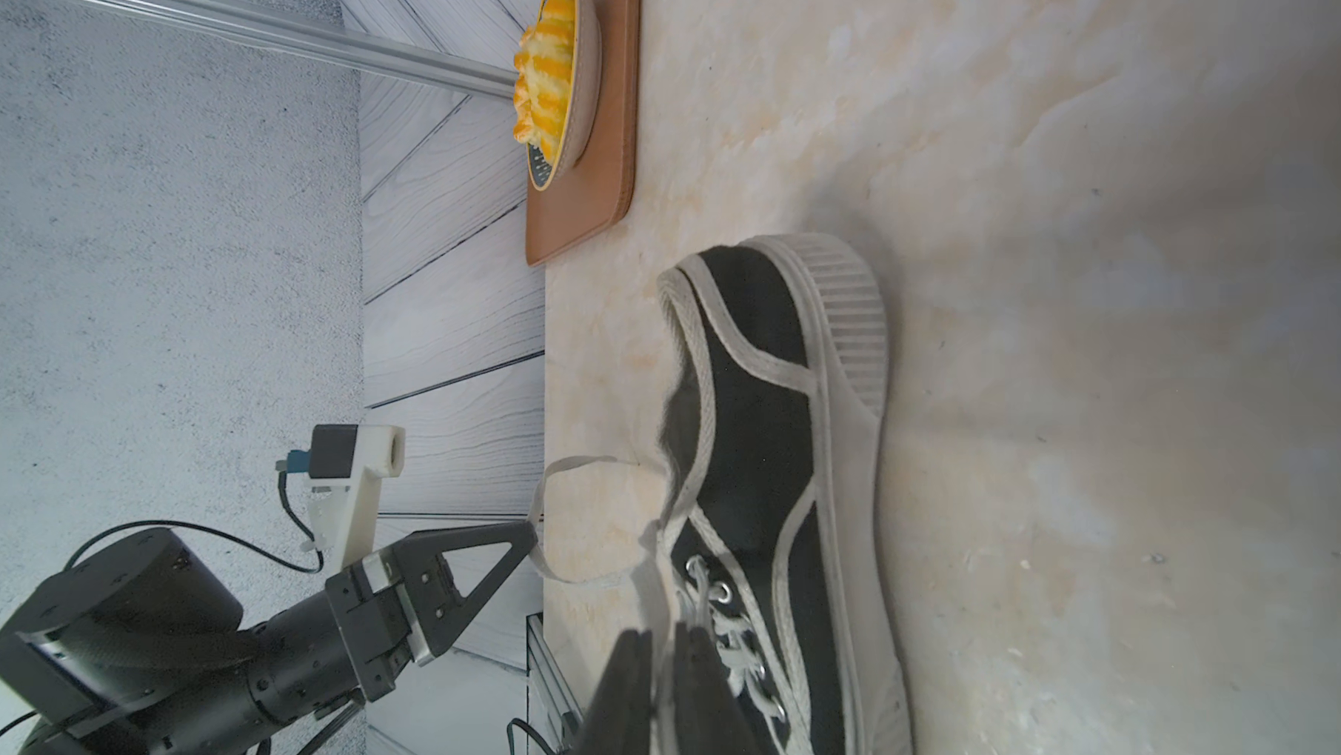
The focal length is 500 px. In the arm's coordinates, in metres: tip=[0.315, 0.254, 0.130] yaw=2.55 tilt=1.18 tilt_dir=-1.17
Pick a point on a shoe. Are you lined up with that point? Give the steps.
Shoe: pixel (774, 313)
Where the gripper would land, going straight down: (1026, 552)
Offset right in the picture ≈ -0.049 m
Offset up in the picture ≈ 0.067 m
Picture right, in the arm's axes = (cos(yaw), sin(yaw)) = (cos(2.55), sin(2.55)) = (-0.830, 0.558)
Picture up, in the arm's axes = (-sin(yaw), cos(yaw)) = (-0.558, -0.830)
Move = offset right · picture right + offset up · picture up = -0.049 · (-0.830, 0.558) + 0.067 · (-0.558, -0.830) = (0.003, -0.083) m
New position = tip + move = (0.315, 0.254) + (0.003, -0.083) = (0.318, 0.171) m
Length of the move = √(0.003² + (-0.083)²) = 0.083 m
Lined up (within 0.02 m)? 0.083 ≥ 0.02, so no
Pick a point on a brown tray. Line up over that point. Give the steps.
Brown tray: pixel (581, 205)
Where the gripper would land, going straight down: (1026, 552)
Offset right in the picture ≈ -0.380 m
Offset up in the picture ≈ 0.209 m
Picture right, in the arm's axes = (cos(yaw), sin(yaw)) = (cos(2.55), sin(2.55)) = (-0.830, 0.558)
Picture up, in the arm's axes = (-sin(yaw), cos(yaw)) = (-0.558, -0.830)
Move = offset right · picture right + offset up · picture up = -0.380 · (-0.830, 0.558) + 0.209 · (-0.558, -0.830) = (0.199, -0.386) m
New position = tip + move = (0.315, 0.254) + (0.199, -0.386) = (0.514, -0.132) m
Length of the move = √(0.199² + (-0.386)²) = 0.434 m
Already lined up (within 0.02 m)? 0.434 ≥ 0.02, so no
